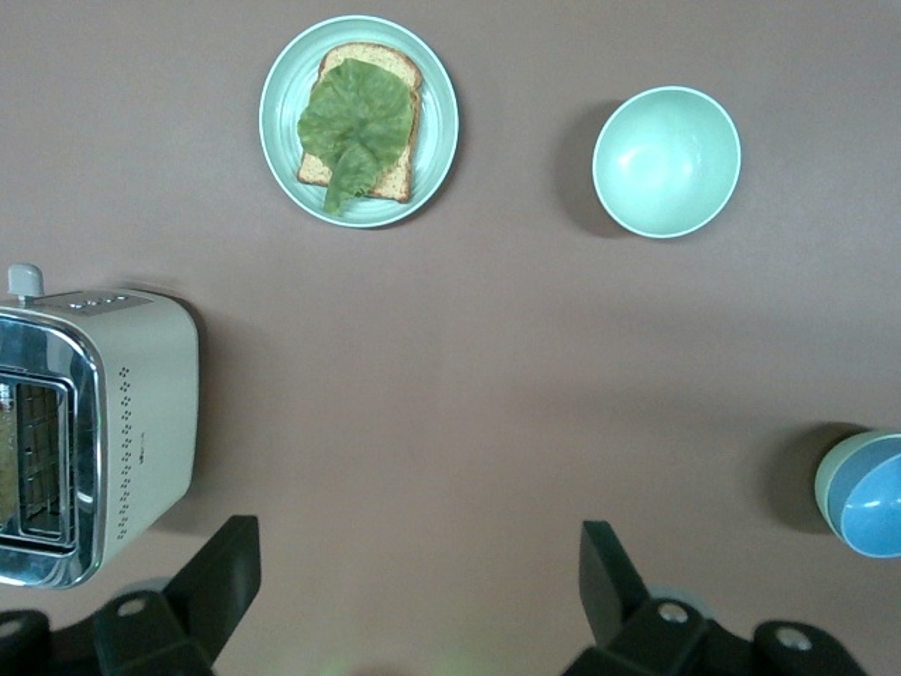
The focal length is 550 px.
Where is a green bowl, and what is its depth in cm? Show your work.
Location: (668, 151)
Edges: (666, 86), (666, 237)
Span in pixels = 237 − 86 = 151 px
Real span ≈ 13.6 cm
Distance = focal length × real span / span in pixels = 550 × 13.6 / 151 = 49.5 cm
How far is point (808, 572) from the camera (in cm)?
63.3
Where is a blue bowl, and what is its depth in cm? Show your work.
Location: (859, 475)
Edges: (858, 434), (858, 551)
Span in pixels = 551 − 434 = 117 px
Real span ≈ 11.8 cm
Distance = focal length × real span / span in pixels = 550 × 11.8 / 117 = 55.5 cm
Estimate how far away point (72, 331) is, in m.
0.439
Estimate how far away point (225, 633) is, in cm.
13.1
